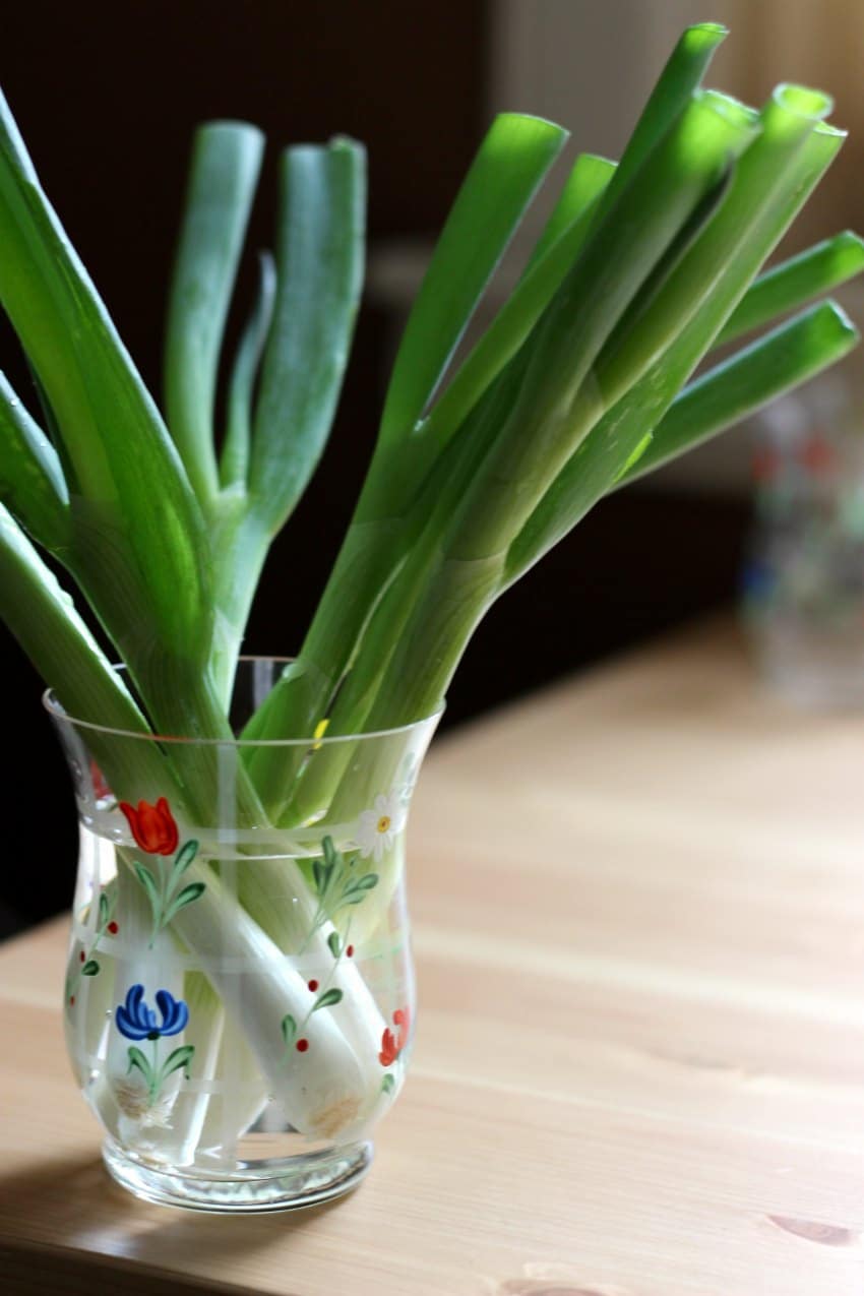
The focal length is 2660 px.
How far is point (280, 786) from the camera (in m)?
0.583
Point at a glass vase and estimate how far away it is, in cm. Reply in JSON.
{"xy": [240, 954], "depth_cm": 57.2}
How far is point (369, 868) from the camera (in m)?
0.591
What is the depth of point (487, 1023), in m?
0.729
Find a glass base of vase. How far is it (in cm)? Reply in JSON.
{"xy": [242, 1179], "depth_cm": 59.2}
